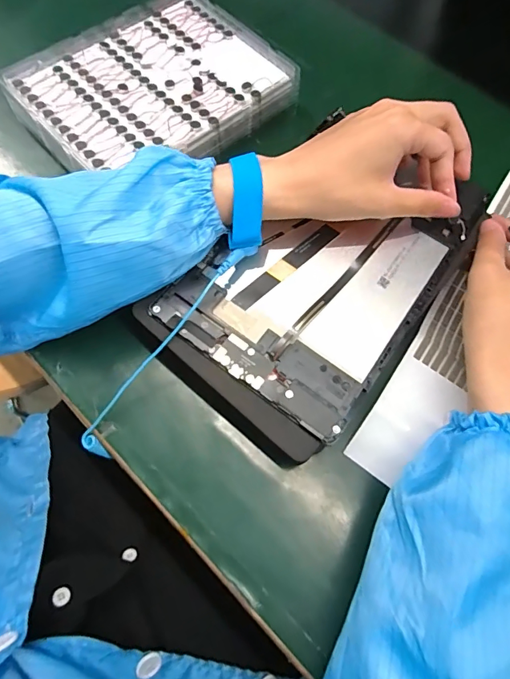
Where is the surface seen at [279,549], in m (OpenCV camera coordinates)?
(0.015, 0.128, 0.269)

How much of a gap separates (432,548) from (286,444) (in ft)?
0.313

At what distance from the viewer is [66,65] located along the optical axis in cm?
38.0

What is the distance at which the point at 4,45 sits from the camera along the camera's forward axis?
472 mm

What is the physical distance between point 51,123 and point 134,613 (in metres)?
0.422

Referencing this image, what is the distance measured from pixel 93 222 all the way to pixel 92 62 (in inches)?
9.38

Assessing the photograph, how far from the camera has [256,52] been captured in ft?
1.276

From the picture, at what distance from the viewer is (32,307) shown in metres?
0.301

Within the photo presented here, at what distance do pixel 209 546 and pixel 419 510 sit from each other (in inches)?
5.06

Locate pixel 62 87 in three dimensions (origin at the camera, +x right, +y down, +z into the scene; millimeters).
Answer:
(-171, -224, 373)

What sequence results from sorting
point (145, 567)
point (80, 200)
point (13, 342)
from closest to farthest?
point (80, 200)
point (13, 342)
point (145, 567)

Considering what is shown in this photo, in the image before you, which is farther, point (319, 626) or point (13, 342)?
point (13, 342)

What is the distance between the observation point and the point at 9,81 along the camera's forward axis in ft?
1.207

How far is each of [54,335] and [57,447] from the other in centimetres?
22.1

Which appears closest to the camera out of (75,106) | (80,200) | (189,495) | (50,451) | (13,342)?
(80,200)

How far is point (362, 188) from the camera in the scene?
0.880ft

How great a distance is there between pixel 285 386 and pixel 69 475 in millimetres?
302

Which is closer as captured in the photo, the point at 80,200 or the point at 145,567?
the point at 80,200

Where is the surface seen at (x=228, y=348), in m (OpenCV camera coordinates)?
(-0.017, 0.005, 0.279)

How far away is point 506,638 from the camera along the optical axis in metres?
0.196

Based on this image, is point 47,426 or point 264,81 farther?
point 47,426

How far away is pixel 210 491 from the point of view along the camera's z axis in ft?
0.935

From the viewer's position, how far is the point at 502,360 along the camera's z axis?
252mm
